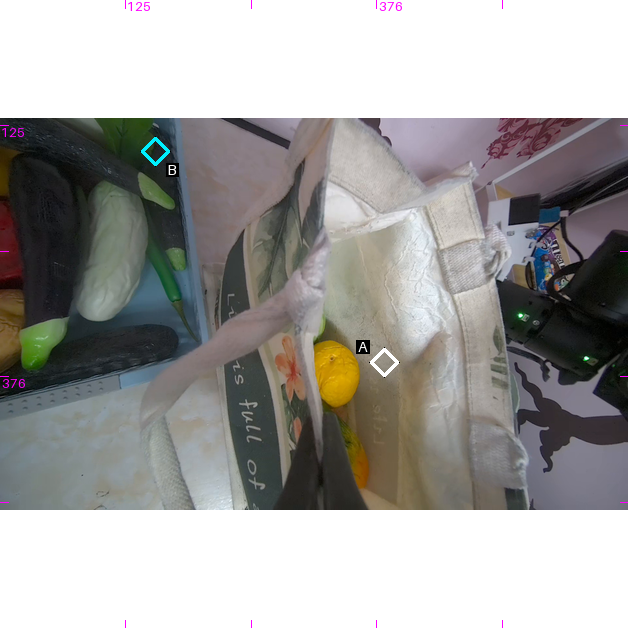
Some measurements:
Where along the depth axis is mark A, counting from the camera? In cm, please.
Approximately 25.0 cm.
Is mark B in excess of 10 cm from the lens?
yes
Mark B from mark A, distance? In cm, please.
Estimated: 34.3 cm.
